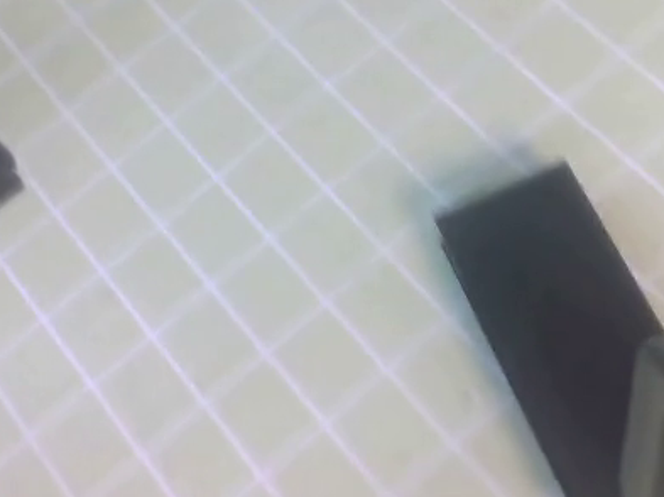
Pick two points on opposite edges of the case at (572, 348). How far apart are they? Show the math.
True size ≈ 7.0 cm
Edges: (507, 381), (650, 310)
Size in pixels = √((650 − 507)² + (381 − 310)²) = 160 px
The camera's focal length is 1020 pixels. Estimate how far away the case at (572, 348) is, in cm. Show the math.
Depth = focal length × true size ÷ size in pixels = 1020 × 7.0 ÷ 160 = 44.6 cm
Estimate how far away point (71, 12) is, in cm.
63.3
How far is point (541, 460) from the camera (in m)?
0.48
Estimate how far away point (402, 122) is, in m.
0.56
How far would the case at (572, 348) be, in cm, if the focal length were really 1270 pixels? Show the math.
Depth = focal length × true size ÷ size in pixels = 1270 × 7.0 ÷ 160 = 55.6 cm
